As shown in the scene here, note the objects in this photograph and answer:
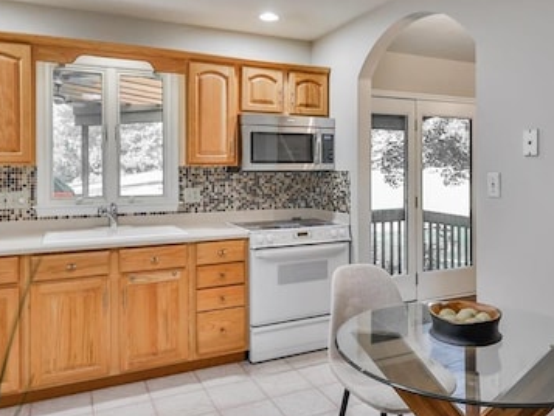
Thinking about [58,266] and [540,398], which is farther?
[58,266]

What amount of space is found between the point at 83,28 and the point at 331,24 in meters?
1.79

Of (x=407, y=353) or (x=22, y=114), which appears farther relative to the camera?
(x=22, y=114)

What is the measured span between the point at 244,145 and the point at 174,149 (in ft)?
1.72

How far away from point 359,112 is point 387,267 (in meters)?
1.68

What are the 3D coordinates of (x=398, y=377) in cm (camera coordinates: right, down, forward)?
(36, 49, 145)

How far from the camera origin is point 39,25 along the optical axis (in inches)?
134

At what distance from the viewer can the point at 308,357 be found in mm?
3605

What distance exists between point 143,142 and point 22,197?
0.86m

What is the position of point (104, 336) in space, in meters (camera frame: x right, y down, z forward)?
(-1.03, 0.77, 3.19)

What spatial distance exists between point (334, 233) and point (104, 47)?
2063mm

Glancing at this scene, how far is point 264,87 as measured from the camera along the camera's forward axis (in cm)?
380

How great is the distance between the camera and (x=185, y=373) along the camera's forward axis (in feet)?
11.3

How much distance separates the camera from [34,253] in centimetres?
297

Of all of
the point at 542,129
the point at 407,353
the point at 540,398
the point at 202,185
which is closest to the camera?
the point at 540,398

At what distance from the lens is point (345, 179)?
3.77m

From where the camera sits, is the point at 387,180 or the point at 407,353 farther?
the point at 387,180

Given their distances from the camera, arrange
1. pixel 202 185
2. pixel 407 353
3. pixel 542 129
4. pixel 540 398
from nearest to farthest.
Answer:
pixel 540 398 < pixel 407 353 < pixel 542 129 < pixel 202 185

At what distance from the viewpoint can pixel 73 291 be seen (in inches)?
122

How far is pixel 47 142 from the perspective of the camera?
342 cm

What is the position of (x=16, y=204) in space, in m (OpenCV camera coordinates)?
(-1.72, -0.04, 3.48)

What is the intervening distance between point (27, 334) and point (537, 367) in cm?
267

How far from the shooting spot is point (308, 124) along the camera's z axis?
379 cm
